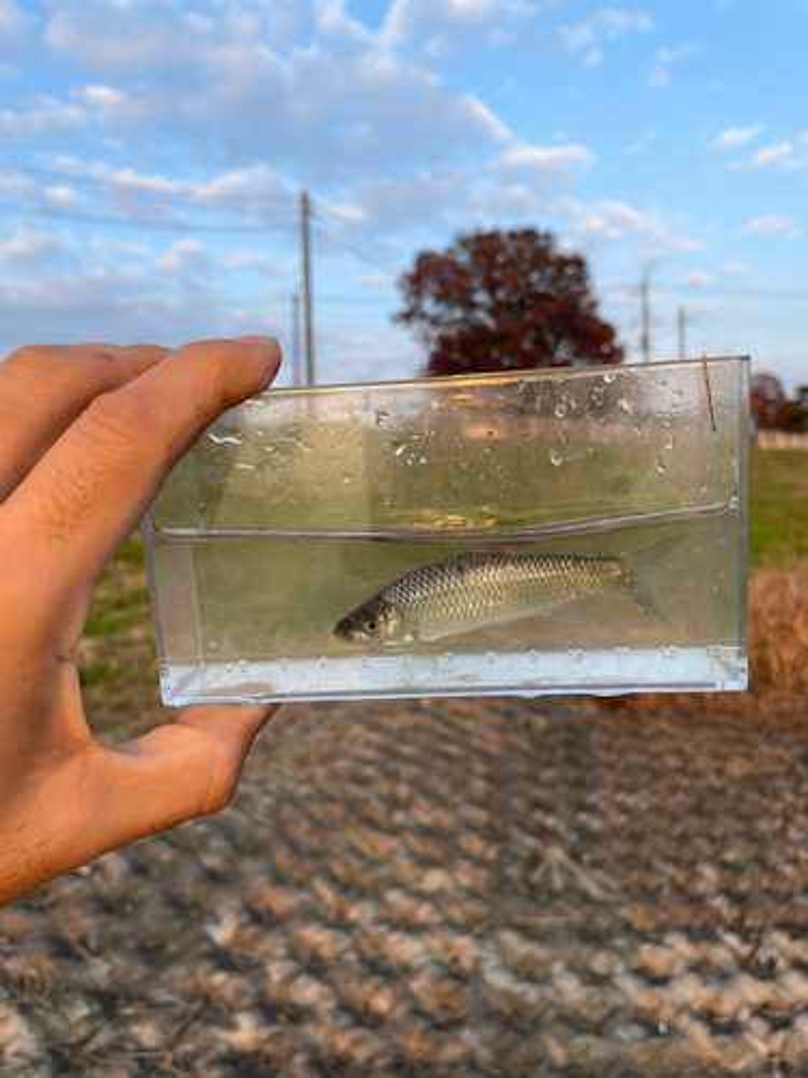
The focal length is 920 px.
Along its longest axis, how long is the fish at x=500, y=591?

approx. 8cm

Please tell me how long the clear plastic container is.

approx. 14cm

